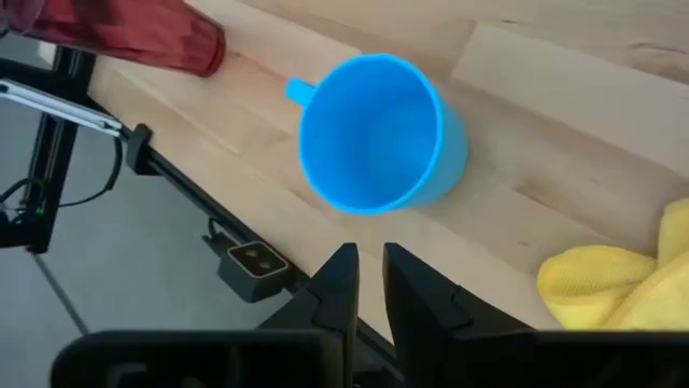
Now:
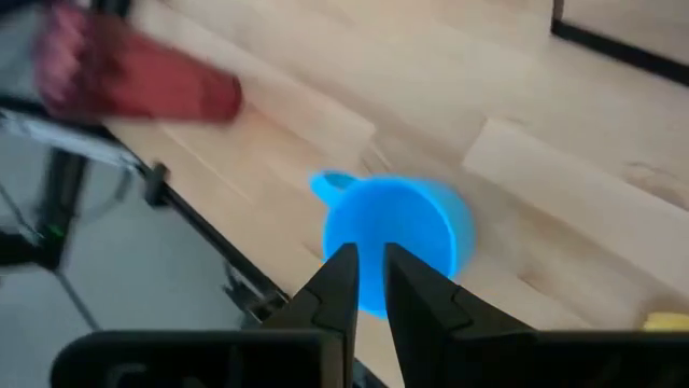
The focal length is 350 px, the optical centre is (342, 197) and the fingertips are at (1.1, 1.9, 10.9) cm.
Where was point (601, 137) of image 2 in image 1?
[598, 23]
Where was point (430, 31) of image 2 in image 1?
out of view
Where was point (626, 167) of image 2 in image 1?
[628, 50]
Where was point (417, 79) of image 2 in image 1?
out of view
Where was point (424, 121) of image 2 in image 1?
[410, 37]
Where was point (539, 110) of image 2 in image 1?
[531, 6]
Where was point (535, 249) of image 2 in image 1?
[534, 156]
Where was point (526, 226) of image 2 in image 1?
[523, 133]
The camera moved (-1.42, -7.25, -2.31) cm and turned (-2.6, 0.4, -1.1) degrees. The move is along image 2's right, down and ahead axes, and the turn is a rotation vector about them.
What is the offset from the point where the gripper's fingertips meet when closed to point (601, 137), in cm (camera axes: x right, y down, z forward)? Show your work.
Match in image 1: (598, 23)
Lens distortion: small
Corrected for the turn = (598, 23) rotated by (2.6, -0.4, 1.1) degrees = (604, 9)
Parallax in y = 9 - 137 = -128 px
Pixels from centre = 9 - 197 = -188 px
Depth = (focal length * move down - pixels from centre * move ahead) / parallax = (350 * (-7.25) - (-188) * (-2.31)) / (-128) = (-2537.5 - 434.28) / (-128) = -2971.78 / (-128) = 23.2 cm
Right of the camera: about 17.4 cm
Down from the camera: about -4.1 cm
Offset = (right, down, depth) - fingertips = (17.4, -4.1, 23.2) - (1.1, 1.9, 10.9) = (16.3, -6.0, 12.3) cm
Between the fingers? no
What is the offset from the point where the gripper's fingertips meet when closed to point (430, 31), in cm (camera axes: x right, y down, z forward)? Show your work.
Match in image 1: out of view, so can't triangulate
Depth by eye: about 28.4 cm
Right of the camera = (x - centre x) * depth / focal length = (430 - 342) * 28.4 / 350 = 7.1 cm
Down from the camera = (y - centre y) * depth / focal length = (31 - 197) * 28.4 / 350 = -13.5 cm
Offset = (right, down, depth) - fingertips = (7.1, -13.5, 28.4) - (1.1, 1.9, 10.9) = (6.0, -15.4, 17.5) cm
Between the fingers? no
